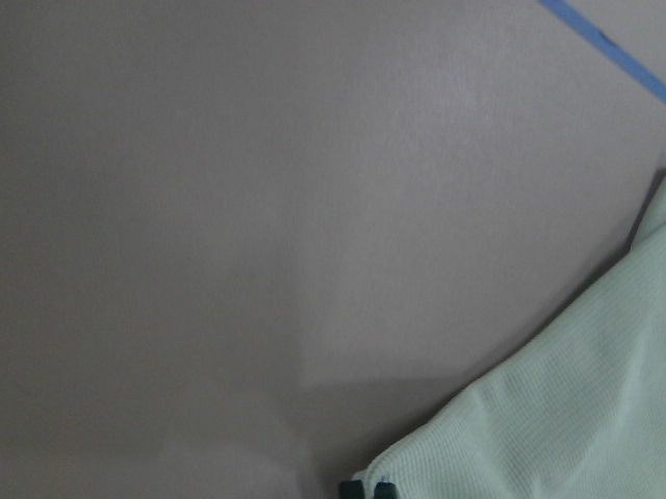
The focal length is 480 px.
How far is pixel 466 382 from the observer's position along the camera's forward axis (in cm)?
21.0

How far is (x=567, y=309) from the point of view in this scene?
0.23 metres

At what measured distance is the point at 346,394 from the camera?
0.19 m

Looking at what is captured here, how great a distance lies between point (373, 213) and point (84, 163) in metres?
0.11

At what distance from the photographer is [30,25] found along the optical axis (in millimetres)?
162

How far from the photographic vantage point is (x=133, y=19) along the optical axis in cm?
17.5

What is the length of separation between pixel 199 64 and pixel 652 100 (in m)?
0.24

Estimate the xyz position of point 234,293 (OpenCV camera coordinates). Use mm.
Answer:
(-37, 15, 180)

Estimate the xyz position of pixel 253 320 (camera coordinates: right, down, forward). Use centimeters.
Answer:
(-3.0, 2.6, 18.1)

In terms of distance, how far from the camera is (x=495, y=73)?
0.23 m

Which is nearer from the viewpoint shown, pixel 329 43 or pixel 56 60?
pixel 56 60

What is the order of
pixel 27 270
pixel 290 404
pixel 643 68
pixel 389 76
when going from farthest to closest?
pixel 643 68, pixel 389 76, pixel 290 404, pixel 27 270

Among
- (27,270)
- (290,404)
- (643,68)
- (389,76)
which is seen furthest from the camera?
(643,68)

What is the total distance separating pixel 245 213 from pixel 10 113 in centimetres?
8.3

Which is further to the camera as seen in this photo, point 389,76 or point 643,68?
point 643,68

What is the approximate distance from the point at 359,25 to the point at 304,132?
0.06 m

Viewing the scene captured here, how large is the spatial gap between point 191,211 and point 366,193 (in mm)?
71

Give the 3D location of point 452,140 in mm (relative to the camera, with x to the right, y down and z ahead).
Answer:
(53, -50, 217)

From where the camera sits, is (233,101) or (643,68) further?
(643,68)

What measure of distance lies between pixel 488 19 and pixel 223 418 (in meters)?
0.21

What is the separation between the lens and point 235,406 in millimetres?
177

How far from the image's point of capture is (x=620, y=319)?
0.752 feet

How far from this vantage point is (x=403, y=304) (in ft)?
0.66
